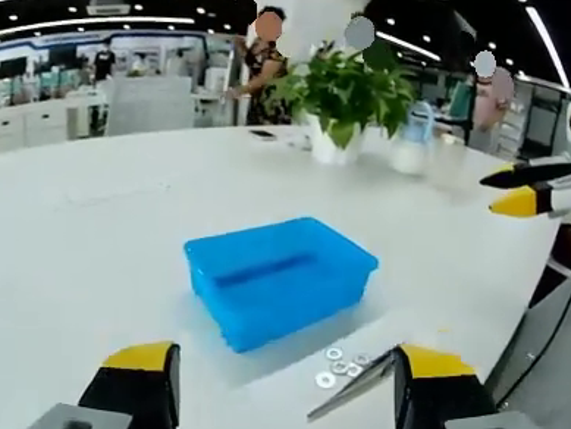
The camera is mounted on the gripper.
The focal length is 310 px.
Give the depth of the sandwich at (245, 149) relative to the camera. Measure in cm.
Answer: There isn't a sandwich in this view.
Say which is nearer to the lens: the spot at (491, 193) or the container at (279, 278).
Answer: The container at (279, 278)
